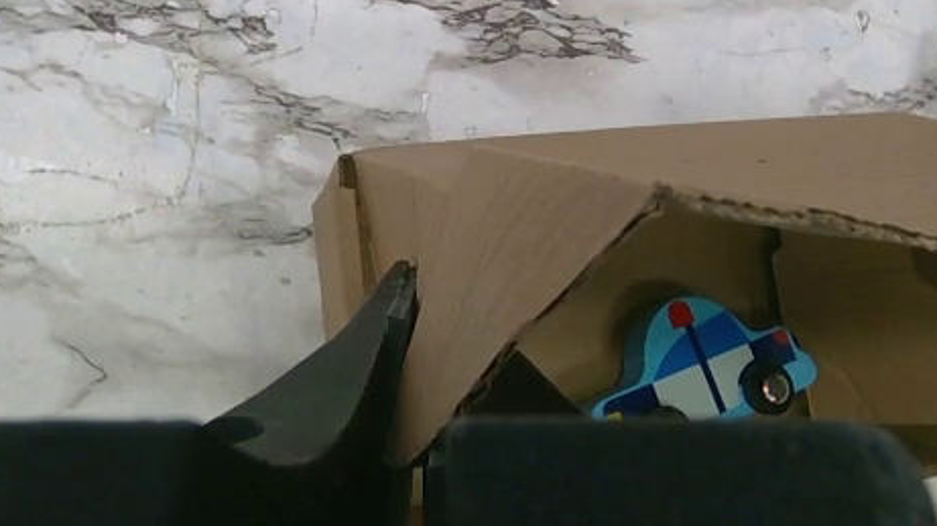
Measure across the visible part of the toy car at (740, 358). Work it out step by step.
Real size ≈ 6.0 cm
Opposite edges: (624, 356), (811, 360)
Size in pixels = sqrt((811 - 624)^2 + (360 - 356)^2) = 187 px
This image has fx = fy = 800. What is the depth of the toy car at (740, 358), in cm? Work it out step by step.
Distance = focal length * real size / size in pixels = 800 * 6.0 / 187 = 25.7 cm
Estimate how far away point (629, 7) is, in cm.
27.7
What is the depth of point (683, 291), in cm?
26.6
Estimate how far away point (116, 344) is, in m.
0.21
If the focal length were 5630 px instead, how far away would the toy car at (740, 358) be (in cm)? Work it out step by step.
Distance = focal length * real size / size in pixels = 5630 * 6.0 / 187 = 180.6 cm
